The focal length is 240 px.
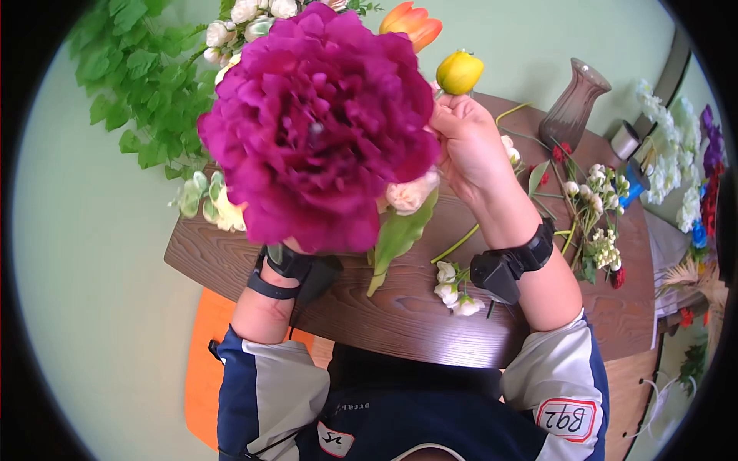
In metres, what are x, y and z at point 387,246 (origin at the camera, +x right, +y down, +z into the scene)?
(0.011, 0.019, 0.232)

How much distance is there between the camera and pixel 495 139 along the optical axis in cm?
16.6

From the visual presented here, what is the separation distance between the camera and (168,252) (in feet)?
1.314

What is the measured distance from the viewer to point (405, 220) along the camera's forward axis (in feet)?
0.675

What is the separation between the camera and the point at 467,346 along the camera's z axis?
0.915 ft

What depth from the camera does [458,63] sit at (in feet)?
0.527

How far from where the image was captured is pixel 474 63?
162mm

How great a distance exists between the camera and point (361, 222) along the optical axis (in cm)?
14.8

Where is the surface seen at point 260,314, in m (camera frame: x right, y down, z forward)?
(-0.148, 0.112, 0.262)

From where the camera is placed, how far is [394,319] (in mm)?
306

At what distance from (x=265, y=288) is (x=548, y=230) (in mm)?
318

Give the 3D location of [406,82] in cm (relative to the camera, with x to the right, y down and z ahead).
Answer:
(1.5, -7.3, 10.2)

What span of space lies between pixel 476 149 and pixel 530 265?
12.4 cm

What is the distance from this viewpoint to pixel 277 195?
94mm
